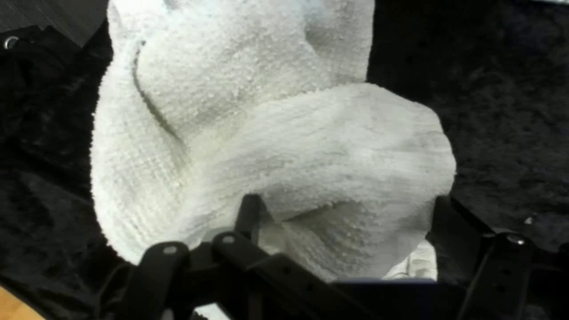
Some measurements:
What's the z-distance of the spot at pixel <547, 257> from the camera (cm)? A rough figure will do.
11
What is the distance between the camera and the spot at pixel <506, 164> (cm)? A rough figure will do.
20
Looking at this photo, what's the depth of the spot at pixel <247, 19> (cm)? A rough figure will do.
14
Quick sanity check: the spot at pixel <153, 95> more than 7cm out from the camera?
Yep.
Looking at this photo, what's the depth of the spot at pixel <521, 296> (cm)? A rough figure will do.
8
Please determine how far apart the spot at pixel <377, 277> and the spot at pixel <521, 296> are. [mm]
81
